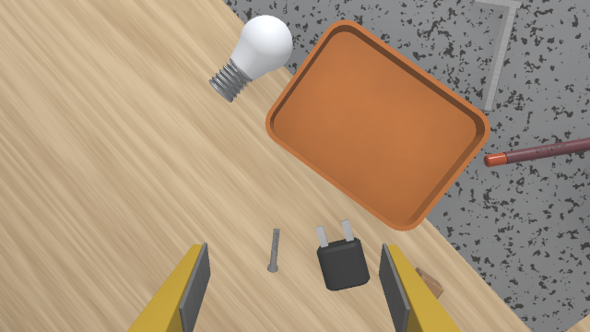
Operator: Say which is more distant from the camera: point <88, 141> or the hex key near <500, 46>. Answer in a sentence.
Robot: Between point <88, 141> and the hex key near <500, 46>, the object deeper in the scene is point <88, 141>.
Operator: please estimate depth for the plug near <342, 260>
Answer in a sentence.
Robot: From where the picture was taken, the plug near <342, 260> is about 28.9 centimeters away.
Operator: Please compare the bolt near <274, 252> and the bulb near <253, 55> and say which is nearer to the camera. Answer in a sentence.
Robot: In the comparison between the bolt near <274, 252> and the bulb near <253, 55>, the closer to the camera is the bulb.
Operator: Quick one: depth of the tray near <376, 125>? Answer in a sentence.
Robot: In camera coordinates, the tray near <376, 125> has a depth of 29.7 centimeters.
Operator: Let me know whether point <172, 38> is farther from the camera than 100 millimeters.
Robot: Yes
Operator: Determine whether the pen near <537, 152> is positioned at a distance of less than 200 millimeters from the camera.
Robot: No
